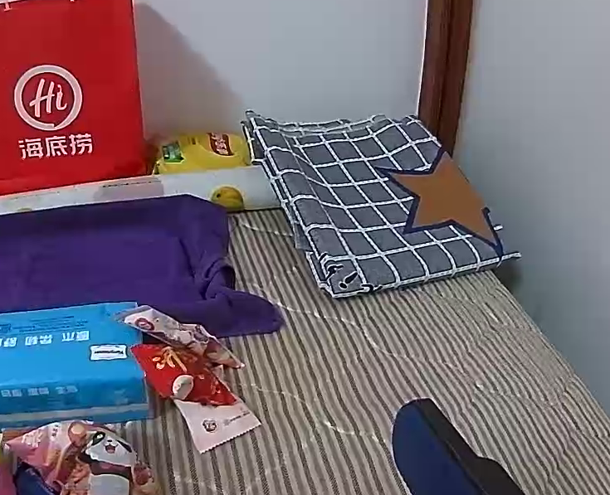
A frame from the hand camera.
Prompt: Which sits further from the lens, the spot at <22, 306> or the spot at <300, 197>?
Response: The spot at <300, 197>.

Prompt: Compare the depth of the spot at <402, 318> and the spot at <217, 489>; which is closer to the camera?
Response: The spot at <217, 489>.

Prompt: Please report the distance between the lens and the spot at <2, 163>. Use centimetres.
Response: 56.1 centimetres.

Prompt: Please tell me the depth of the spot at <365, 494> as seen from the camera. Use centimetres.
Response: 33.3 centimetres.

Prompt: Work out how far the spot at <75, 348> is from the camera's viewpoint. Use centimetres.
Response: 33.9 centimetres.

